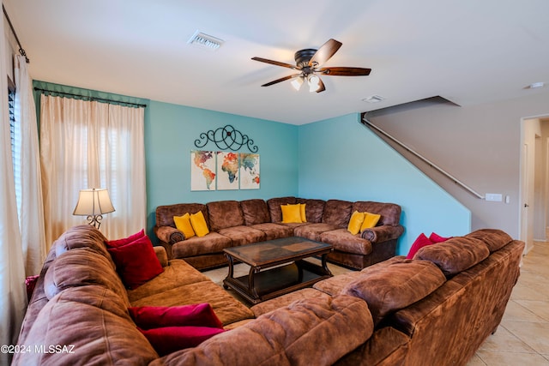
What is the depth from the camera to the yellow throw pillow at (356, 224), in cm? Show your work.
Edges: (359, 211), (352, 234)
Actual span across the line of sight ≈ 38.7 cm
Span in the image = sqrt((359 - 352)^2 + (234 - 211)^2) = 24 px
Focal length ≈ 260 px
Distance = focal length * actual span / span in the image = 260 * 38.7 / 24 = 419.2 cm
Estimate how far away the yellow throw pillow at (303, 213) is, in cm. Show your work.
Edges: (302, 203), (303, 222)
Actual span across the line of sight ≈ 38.9 cm
Span in the image = sqrt((303 - 302)^2 + (222 - 203)^2) = 19 px
Distance = focal length * actual span / span in the image = 260 * 38.9 / 19 = 532.3 cm
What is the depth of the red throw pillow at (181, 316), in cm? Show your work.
Edges: (131, 317), (216, 315)
Actual span across the line of sight ≈ 35.3 cm
Span in the image = sqrt((216 - 131)^2 + (317 - 315)^2) = 85 px
Distance = focal length * actual span / span in the image = 260 * 35.3 / 85 = 108.0 cm
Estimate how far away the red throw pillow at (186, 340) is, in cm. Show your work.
Edges: (147, 339), (224, 330)
Actual span across the line of sight ≈ 27.5 cm
Span in the image = sqrt((224 - 147)^2 + (339 - 330)^2) = 78 px
Distance = focal length * actual span / span in the image = 260 * 27.5 / 78 = 91.7 cm
